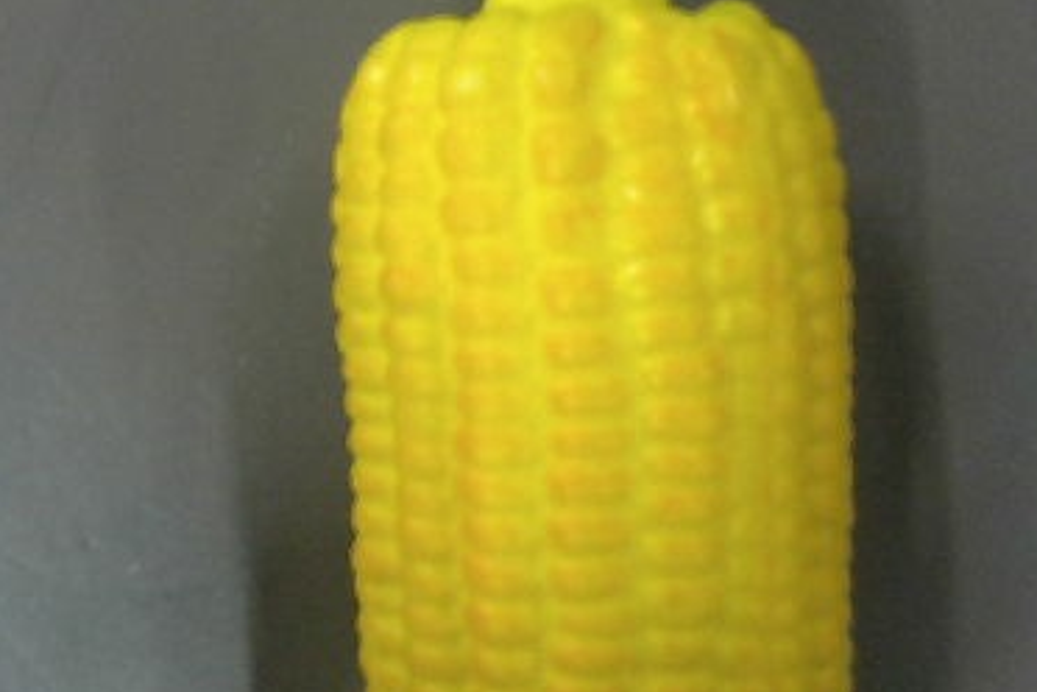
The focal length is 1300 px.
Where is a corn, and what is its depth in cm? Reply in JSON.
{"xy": [595, 280], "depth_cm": 11.0}
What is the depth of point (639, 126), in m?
0.111
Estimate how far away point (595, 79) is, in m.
0.112
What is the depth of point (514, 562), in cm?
11.5
